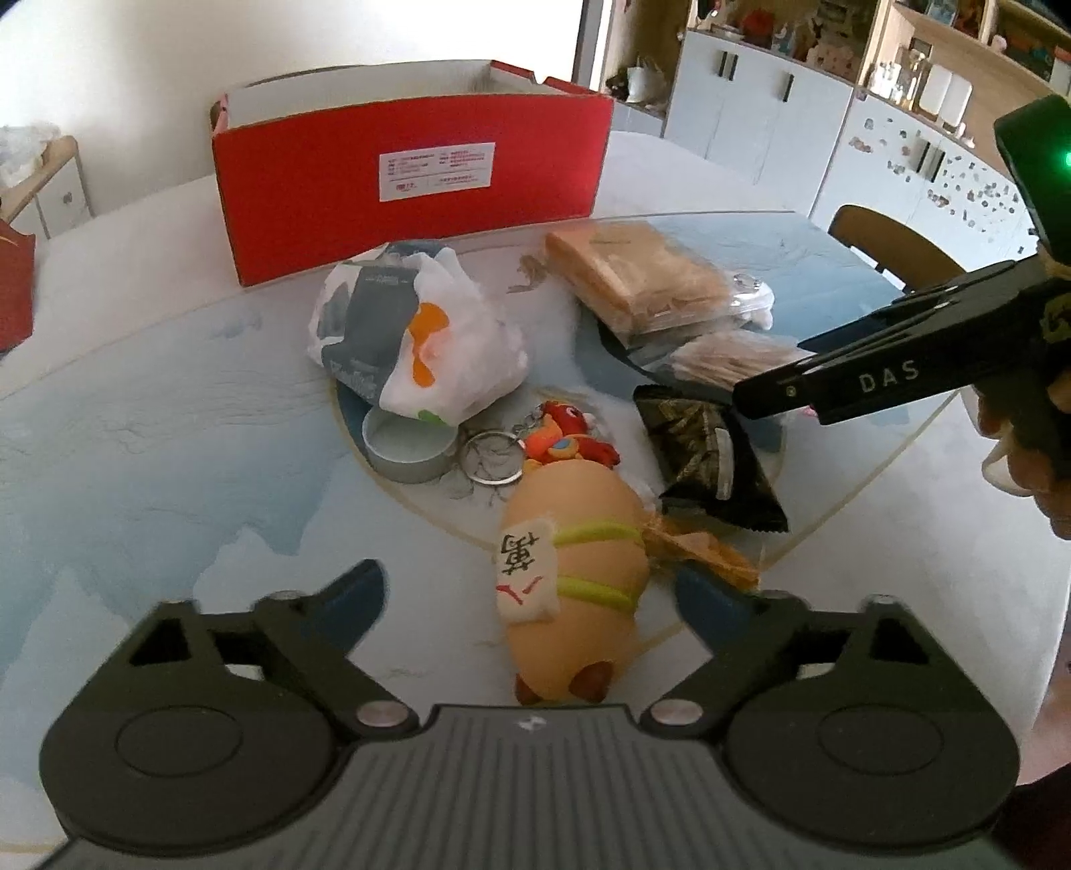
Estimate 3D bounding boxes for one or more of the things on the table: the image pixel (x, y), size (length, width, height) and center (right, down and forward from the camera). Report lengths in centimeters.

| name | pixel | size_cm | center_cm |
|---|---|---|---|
| black snack packet | [707, 462] | [8.7, 4.5, 3.3] | [6.2, 1.3, 20.1] |

